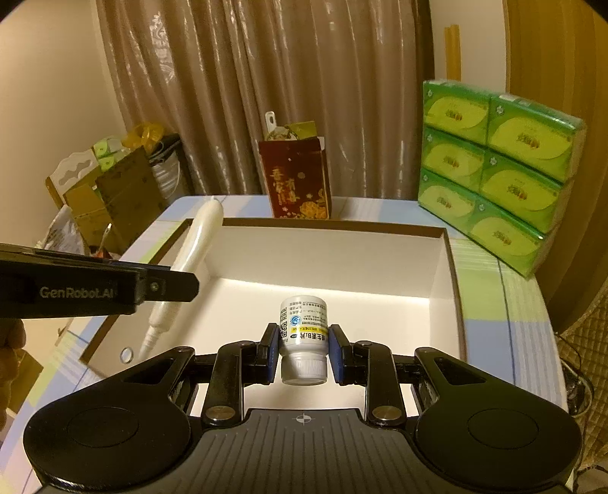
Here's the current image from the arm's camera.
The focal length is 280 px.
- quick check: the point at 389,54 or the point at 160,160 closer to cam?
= point at 389,54
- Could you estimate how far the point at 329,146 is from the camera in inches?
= 54.9
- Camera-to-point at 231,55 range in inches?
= 42.4
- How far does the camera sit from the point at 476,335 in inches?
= 12.0
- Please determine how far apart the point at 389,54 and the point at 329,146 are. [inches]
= 22.9
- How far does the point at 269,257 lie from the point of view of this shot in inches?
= 15.2
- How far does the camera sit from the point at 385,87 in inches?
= 42.7
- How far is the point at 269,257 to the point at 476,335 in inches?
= 11.5
